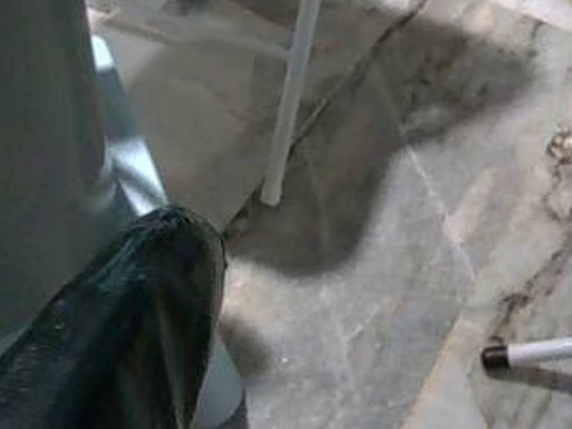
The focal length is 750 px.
Question: what is distance of point (340, 119) to the camera
Answer: 1.057 m.

Question: How much depth separates point (6, 428) from point (476, 80)?
Answer: 1.048 m.

Question: Tell me the depth offset from point (169, 311) to point (214, 177).
Answer: 0.912 m.

Question: What's the depth of point (513, 353) in this frame?
Answer: 0.825 m.

Question: Judging from the image, how far is point (6, 428) from point (214, 177)?
Answer: 0.936 m.

Question: Depth estimate for point (125, 6), please.
Answer: 1.138 m.

Question: What distance is there between point (340, 119) and point (125, 6)?
Answer: 0.353 m.

Question: What is the direct line distance between point (476, 80) and point (169, 311)?
Answer: 1.090 m.

